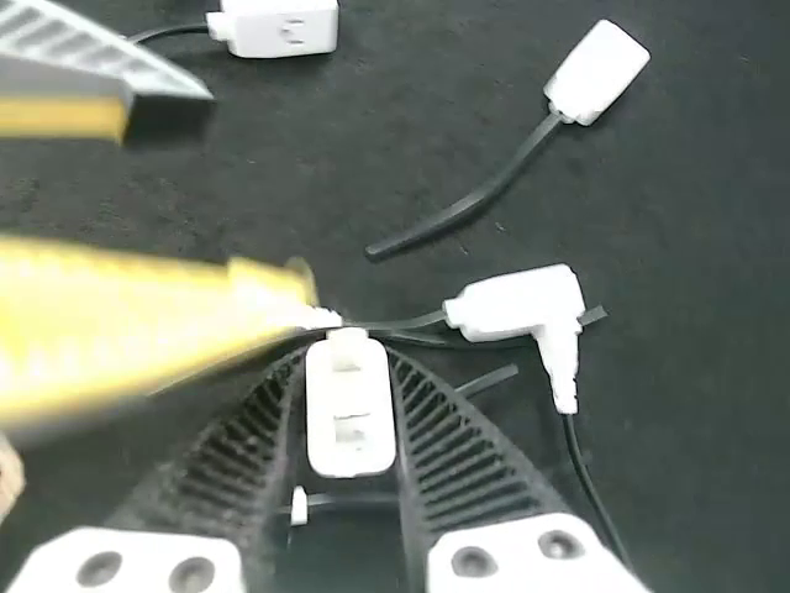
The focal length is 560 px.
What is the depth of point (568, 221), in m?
0.28
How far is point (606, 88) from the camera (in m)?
0.29
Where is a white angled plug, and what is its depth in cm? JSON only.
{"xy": [526, 308], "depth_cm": 23.9}
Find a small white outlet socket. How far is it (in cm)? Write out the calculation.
Location: (349, 413)
Endpoints: (306, 403), (391, 403)
Size in the image = 391 - 306 = 85 px
Actual size ≈ 1.7 cm
Distance = focal length × actual size / size in the image = 560 × 1.7 / 85 = 11.2 cm
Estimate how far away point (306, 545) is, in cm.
22.5
